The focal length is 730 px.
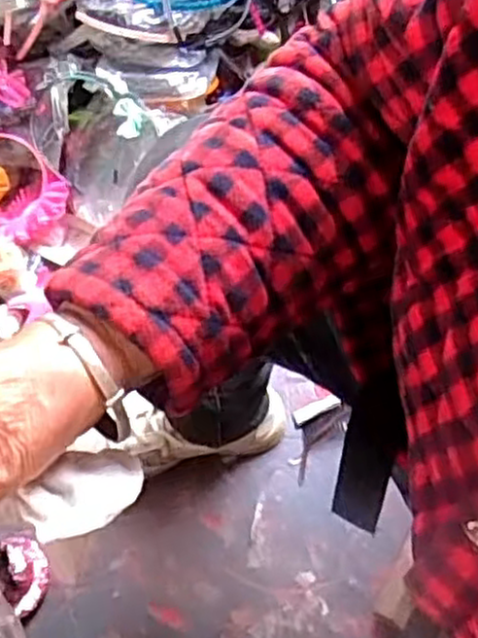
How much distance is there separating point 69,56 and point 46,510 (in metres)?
0.784

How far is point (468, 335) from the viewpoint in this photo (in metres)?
0.281

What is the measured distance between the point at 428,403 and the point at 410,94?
135 mm

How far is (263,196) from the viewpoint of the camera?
0.329 metres

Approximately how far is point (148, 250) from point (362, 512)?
0.839 feet

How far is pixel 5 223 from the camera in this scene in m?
0.915

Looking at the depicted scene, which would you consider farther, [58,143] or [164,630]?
[58,143]

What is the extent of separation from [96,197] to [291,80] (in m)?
0.592

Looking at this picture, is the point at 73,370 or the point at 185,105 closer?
the point at 73,370

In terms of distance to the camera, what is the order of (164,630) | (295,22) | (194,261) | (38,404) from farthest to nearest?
(295,22) → (164,630) → (194,261) → (38,404)

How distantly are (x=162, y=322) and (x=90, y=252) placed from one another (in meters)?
0.050

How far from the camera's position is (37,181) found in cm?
95.8

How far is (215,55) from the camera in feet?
3.063

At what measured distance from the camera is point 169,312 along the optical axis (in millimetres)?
303

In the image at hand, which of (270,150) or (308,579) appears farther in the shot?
(308,579)

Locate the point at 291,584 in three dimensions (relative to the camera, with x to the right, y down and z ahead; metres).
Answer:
(0.054, 0.270, 0.788)

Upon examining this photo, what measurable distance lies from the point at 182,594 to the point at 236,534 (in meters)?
0.081

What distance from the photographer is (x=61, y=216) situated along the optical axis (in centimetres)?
91.1

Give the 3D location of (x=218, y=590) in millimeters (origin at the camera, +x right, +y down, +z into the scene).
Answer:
(-22, 277, 787)

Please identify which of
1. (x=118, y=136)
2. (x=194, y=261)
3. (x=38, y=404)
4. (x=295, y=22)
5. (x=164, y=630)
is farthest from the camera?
(x=295, y=22)

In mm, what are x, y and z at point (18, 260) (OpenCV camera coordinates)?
(-271, -74, 896)

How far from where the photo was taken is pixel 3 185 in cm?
95.1

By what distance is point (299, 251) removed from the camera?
0.338 meters
